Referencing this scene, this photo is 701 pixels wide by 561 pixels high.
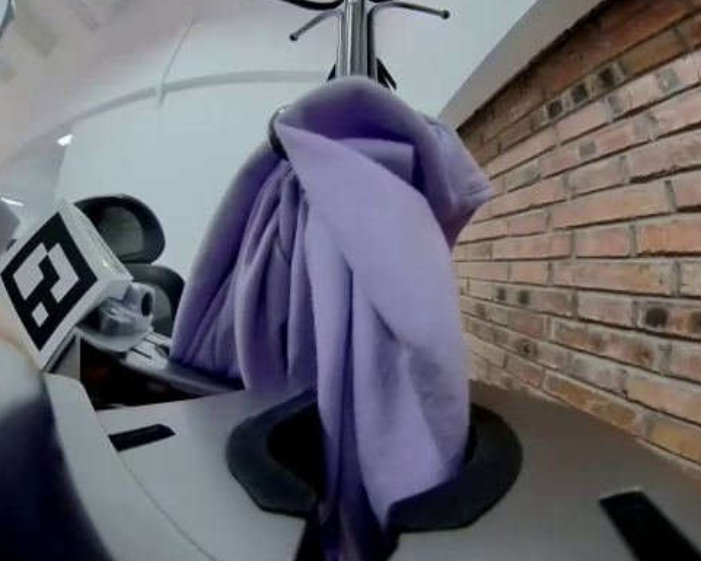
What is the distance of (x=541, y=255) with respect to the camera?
1.222 feet

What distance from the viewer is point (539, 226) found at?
36.8 centimetres

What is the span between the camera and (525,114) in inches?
13.26

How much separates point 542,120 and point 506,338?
0.537 meters

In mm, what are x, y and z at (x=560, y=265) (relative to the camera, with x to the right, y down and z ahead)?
(415, -20, 326)

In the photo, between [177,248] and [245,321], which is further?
[177,248]

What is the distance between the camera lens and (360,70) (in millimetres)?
183

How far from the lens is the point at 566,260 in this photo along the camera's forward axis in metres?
0.311

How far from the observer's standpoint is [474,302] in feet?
2.045

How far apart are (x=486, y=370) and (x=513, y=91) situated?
78.1 centimetres

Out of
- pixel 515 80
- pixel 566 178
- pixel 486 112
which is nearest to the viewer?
pixel 566 178

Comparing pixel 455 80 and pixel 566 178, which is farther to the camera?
pixel 455 80

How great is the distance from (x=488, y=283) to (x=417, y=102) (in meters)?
0.657

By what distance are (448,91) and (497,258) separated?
476 millimetres

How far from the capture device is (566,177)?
0.282m

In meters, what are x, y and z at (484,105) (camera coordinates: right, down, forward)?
(0.389, -0.514, 0.460)

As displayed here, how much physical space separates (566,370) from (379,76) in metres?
0.607

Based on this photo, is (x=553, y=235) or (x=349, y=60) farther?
(x=553, y=235)

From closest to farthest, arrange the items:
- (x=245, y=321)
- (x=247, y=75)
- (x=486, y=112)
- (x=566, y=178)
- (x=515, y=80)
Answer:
(x=245, y=321)
(x=566, y=178)
(x=515, y=80)
(x=486, y=112)
(x=247, y=75)

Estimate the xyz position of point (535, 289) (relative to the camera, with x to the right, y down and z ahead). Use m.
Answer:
(0.408, 0.028, 0.392)

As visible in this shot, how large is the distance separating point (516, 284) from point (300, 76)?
1.506 m

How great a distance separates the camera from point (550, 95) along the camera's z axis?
0.839 ft

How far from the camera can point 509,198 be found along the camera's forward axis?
44.9cm
